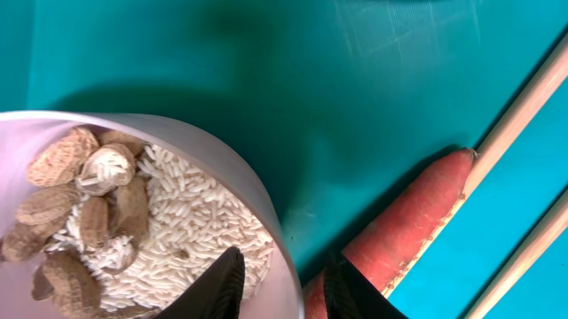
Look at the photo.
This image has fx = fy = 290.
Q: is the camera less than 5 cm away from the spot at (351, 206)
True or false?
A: False
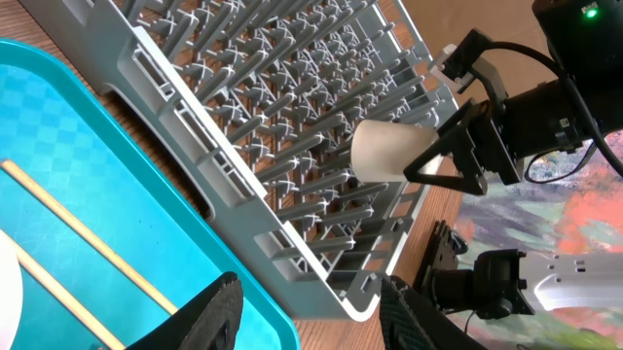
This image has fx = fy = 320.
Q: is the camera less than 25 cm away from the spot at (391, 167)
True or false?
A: False
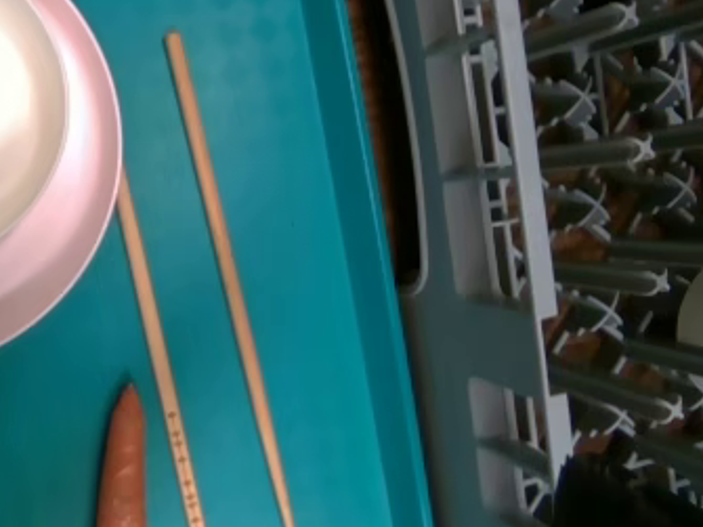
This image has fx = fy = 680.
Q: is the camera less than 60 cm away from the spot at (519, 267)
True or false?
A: True
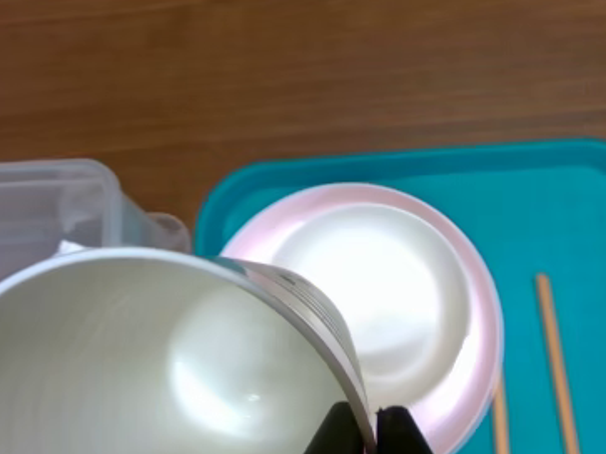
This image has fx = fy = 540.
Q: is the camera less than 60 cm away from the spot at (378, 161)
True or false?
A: True
